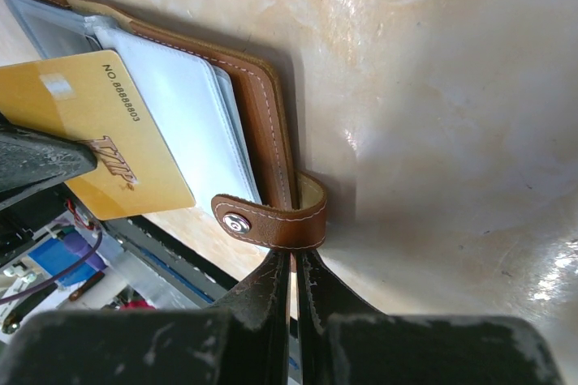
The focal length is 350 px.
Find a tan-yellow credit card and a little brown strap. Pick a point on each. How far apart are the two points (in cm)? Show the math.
Tan-yellow credit card: pixel (68, 96), depth ≈ 13.3 cm
Little brown strap: pixel (277, 228), depth ≈ 11.4 cm
Gap across the image ≈ 9.5 cm
Depth gap = 13.3 - 11.4 = 1.9 cm
Distance = sqrt(gap across the image^2 + depth gap^2) = sqrt(9.5^2 + 1.9^2) = 9.7 cm
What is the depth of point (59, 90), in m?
0.131
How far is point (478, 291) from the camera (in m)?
0.103
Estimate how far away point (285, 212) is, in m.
0.110
